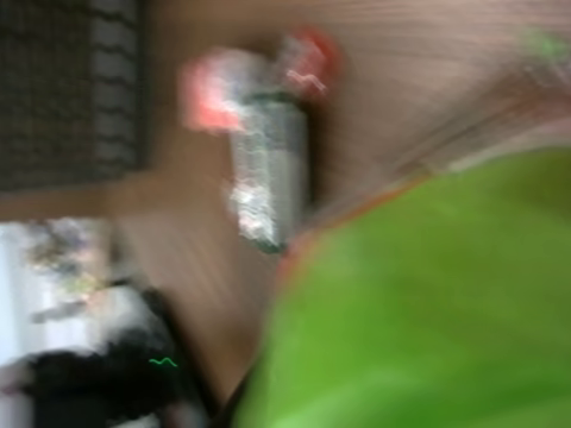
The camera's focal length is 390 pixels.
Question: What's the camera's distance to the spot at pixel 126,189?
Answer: 70.1 centimeters.

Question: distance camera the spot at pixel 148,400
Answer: 40.4 centimeters.

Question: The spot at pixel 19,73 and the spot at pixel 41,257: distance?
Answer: 205.7 centimeters.

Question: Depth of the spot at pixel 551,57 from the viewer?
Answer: 12.1 centimeters.

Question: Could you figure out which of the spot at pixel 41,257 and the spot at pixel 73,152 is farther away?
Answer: The spot at pixel 41,257.

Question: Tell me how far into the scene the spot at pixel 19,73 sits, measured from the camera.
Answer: 43.9 centimeters.

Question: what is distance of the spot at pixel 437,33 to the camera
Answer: 15.6 centimeters.

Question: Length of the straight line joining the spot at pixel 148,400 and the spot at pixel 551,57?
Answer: 43.8 centimeters.

